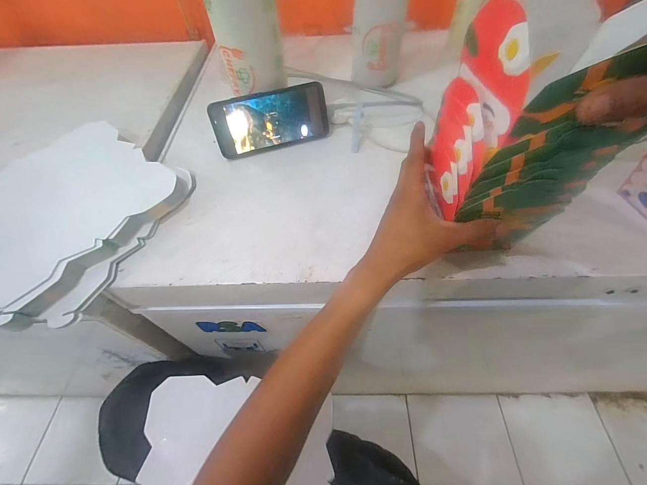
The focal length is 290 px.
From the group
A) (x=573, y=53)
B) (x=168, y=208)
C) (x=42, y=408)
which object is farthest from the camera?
(x=42, y=408)

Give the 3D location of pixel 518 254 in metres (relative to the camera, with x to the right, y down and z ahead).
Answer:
(0.228, 0.014, 0.344)

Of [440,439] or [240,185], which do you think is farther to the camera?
[440,439]

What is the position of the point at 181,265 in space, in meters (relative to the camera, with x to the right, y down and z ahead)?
(-0.169, 0.027, 0.350)

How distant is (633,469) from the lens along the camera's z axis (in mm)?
867

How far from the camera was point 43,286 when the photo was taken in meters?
0.312

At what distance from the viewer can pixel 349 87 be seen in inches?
22.06

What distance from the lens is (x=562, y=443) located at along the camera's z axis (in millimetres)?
957

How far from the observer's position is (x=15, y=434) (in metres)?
0.988

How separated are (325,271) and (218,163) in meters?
0.257

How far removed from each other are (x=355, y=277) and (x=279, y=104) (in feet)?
0.958

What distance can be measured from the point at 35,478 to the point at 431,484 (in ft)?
3.974

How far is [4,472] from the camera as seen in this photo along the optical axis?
3.083 ft

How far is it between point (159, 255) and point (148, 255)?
14 millimetres

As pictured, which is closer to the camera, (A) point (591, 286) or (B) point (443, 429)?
(A) point (591, 286)

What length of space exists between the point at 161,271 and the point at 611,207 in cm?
57.3

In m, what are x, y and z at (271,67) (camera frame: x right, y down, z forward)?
(-0.074, -0.248, 0.417)

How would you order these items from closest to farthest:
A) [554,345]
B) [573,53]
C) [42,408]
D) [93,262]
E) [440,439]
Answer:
[573,53], [93,262], [554,345], [440,439], [42,408]

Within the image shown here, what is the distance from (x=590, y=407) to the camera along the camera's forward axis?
3.143ft

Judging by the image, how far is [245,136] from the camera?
44.1cm

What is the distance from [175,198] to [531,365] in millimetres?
981

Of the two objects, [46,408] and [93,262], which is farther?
[46,408]

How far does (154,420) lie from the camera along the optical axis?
1.265 feet
